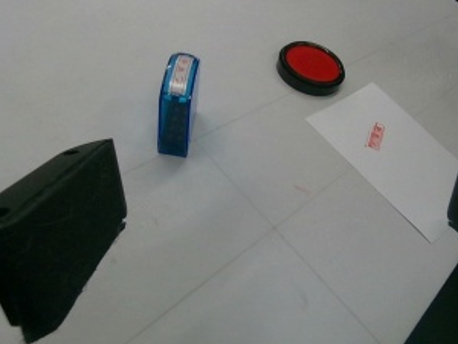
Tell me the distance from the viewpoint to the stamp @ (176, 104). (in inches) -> 8.2 inches
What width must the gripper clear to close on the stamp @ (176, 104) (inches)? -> 0.9 inches
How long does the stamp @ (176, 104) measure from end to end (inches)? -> 2.7 inches
